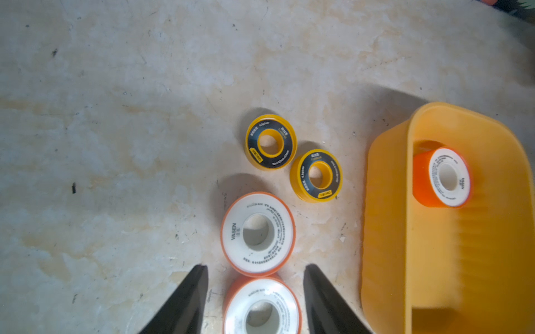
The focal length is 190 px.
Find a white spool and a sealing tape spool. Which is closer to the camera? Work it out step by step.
White spool: at (242, 317), depth: about 16.3 cm
Sealing tape spool: at (259, 225), depth: about 20.1 cm
Depths: 16.3 < 20.1
Answer: white spool
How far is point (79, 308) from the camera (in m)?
0.157
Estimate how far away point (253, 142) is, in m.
0.195
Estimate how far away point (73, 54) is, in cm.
18.6
